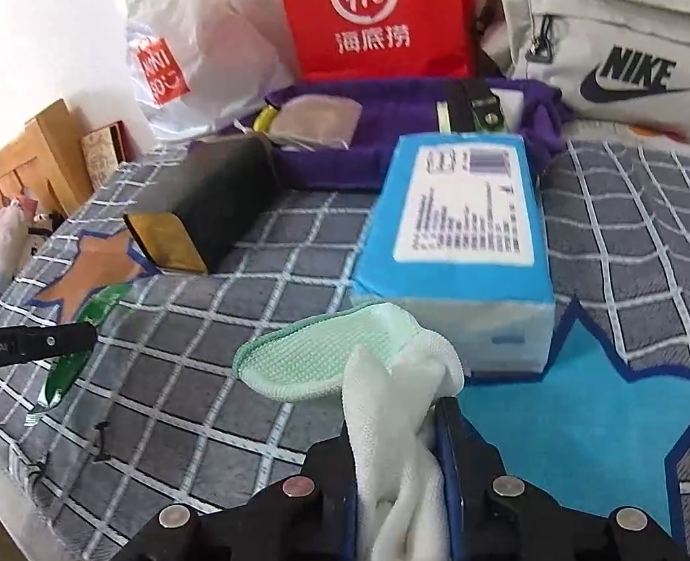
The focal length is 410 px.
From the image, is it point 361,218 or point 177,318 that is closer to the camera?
point 177,318

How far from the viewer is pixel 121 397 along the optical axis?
0.231 metres

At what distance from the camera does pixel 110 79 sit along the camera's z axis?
2.401ft

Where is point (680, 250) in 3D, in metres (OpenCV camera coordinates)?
(0.226, -0.025, 0.206)

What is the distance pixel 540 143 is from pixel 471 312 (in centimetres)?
17.5

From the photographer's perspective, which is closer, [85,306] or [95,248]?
[85,306]

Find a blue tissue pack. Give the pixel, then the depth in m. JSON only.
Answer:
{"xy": [461, 233], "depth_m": 0.184}

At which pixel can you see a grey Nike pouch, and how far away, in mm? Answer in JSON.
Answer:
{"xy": [625, 56], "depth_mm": 312}

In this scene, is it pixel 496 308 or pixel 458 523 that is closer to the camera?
pixel 458 523

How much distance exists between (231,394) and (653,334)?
23.7cm

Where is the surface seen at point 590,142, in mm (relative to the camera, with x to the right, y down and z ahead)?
(240, -144, 335)

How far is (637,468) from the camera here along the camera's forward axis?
12.7cm

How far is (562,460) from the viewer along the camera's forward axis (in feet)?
0.472

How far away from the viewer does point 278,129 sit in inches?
14.71

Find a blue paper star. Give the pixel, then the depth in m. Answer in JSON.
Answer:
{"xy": [579, 437], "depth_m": 0.149}

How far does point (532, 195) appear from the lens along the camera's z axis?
0.197 metres

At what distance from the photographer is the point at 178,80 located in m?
0.465

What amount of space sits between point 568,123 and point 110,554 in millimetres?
542

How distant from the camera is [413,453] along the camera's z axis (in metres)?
0.090

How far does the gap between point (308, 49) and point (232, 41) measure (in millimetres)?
103
